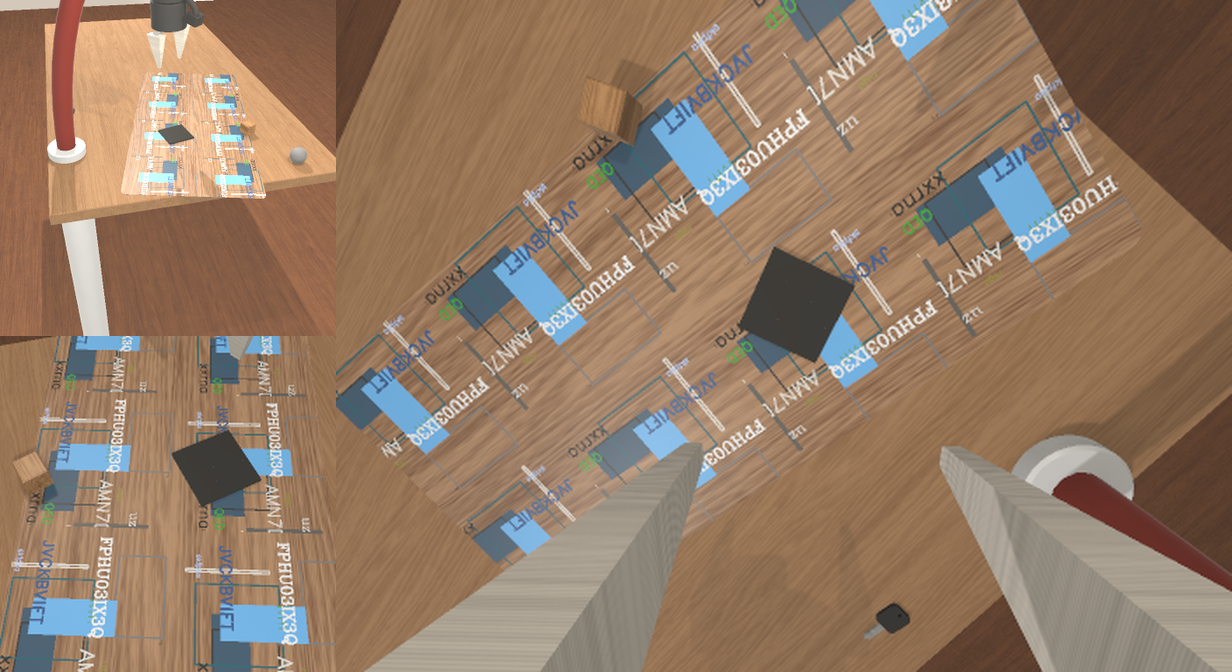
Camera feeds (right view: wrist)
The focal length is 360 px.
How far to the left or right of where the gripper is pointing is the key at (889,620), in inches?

right 3.5 inches

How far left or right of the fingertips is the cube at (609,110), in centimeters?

left 13.0 centimeters

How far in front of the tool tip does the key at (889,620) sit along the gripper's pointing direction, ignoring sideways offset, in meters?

about 0.182 meters

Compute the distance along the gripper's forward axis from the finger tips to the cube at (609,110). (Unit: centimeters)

about 17.4 centimeters

